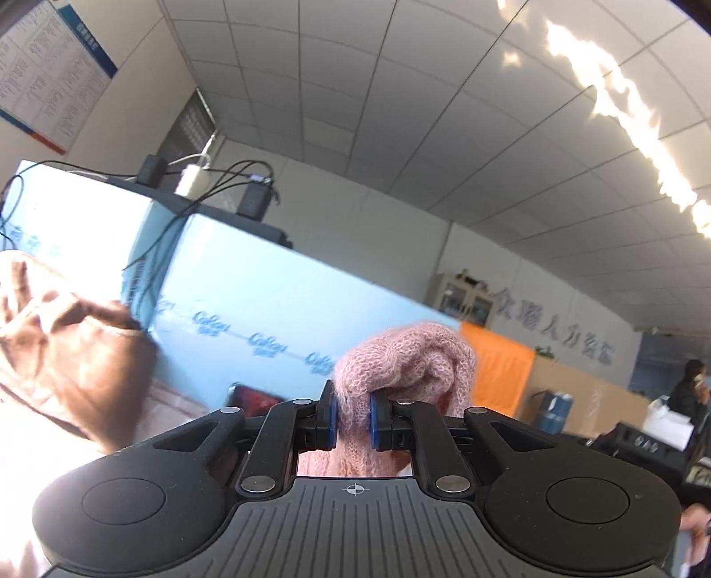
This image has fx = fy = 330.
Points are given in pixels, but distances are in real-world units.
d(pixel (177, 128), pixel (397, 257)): 3.24m.
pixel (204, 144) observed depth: 3.81m.
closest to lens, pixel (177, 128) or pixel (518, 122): Pixel (518, 122).
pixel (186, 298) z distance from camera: 0.43m.
